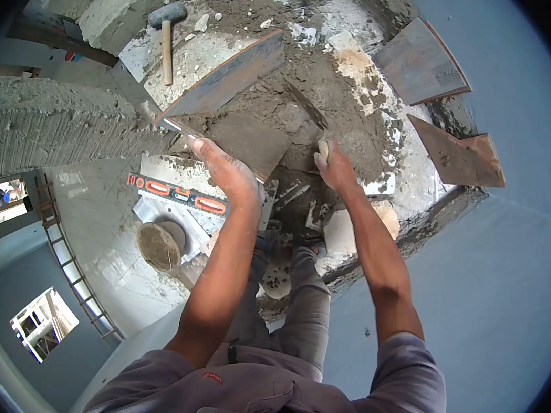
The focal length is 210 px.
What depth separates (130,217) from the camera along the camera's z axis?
2.710 m

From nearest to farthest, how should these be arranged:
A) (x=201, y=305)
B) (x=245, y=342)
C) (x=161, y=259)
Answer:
1. (x=201, y=305)
2. (x=245, y=342)
3. (x=161, y=259)

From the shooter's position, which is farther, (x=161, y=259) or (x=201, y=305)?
(x=161, y=259)

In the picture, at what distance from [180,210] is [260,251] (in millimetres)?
460

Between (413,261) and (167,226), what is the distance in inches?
44.51

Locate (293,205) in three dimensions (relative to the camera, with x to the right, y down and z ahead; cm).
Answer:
(8.5, -0.6, 97.9)

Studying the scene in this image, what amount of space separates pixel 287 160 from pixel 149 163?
1.977 ft

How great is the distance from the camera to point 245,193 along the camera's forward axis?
268 millimetres

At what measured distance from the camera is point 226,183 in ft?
0.863

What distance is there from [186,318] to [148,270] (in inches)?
126.63

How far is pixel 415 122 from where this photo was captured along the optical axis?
2.523 feet

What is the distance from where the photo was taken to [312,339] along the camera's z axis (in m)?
0.510

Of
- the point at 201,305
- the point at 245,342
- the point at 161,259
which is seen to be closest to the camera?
the point at 201,305

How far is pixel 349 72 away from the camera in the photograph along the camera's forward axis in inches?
23.41

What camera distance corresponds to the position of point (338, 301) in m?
0.850

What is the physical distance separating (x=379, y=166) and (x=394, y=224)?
0.954ft

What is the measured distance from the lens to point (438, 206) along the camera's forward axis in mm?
851

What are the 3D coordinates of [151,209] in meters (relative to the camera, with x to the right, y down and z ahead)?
(-0.686, 0.009, 1.031)

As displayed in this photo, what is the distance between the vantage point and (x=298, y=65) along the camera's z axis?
1.873 ft

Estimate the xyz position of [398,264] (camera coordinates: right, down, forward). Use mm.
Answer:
(214, 97, 311)

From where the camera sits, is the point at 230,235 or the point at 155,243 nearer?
the point at 230,235

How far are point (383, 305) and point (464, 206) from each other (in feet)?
2.683
